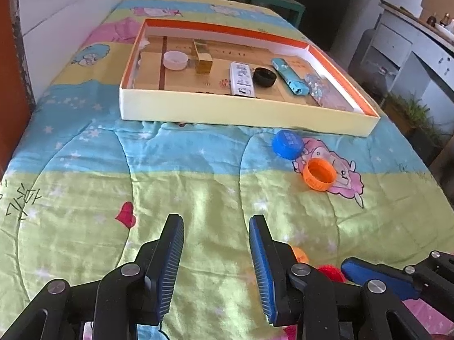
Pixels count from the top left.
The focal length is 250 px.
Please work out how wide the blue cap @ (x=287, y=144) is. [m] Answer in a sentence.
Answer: The blue cap @ (x=287, y=144) is approximately 0.030 metres in width.
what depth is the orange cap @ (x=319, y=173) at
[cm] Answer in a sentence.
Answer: The orange cap @ (x=319, y=173) sits 22.1 centimetres from the camera.
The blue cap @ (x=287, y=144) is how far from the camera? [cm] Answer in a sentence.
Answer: From the lens, the blue cap @ (x=287, y=144) is about 22.6 centimetres away.
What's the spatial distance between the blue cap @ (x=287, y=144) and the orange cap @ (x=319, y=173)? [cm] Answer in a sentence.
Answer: The distance from the blue cap @ (x=287, y=144) to the orange cap @ (x=319, y=173) is 4.1 centimetres.
